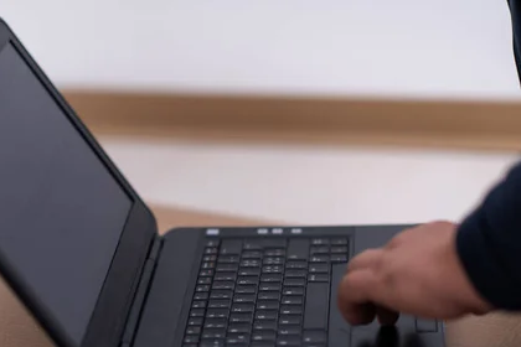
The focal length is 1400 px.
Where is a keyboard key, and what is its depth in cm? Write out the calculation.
Pixel: (316, 305)
Endpoints: (313, 327), (320, 283)
Span in pixels = √((320 − 313)² + (327 − 283)²) = 45 px
True span ≈ 3.7 cm
Distance = focal length × true span / span in pixels = 1400 × 3.7 / 45 = 115.1 cm
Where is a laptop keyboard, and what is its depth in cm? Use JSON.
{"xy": [261, 311], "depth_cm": 113.6}
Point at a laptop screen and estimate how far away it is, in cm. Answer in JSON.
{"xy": [34, 190], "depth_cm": 111.4}
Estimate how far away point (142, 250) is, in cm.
123.3
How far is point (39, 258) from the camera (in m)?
1.061
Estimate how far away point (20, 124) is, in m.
1.149
